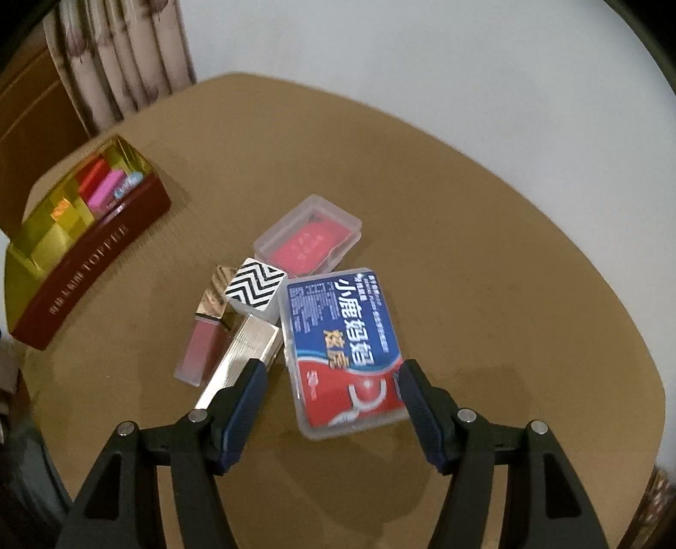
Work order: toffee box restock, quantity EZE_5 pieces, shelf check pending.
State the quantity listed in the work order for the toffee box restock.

EZE_5 pieces

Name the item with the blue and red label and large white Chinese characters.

A box of dental floss picks

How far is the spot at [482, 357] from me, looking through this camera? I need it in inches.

6.0 inches

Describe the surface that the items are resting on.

They are on a brown tabletop with a curved edge, next to a pale wall.

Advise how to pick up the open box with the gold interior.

Grip it gently by its sides and keep it level so the wrapped pieces inside don't spill out.

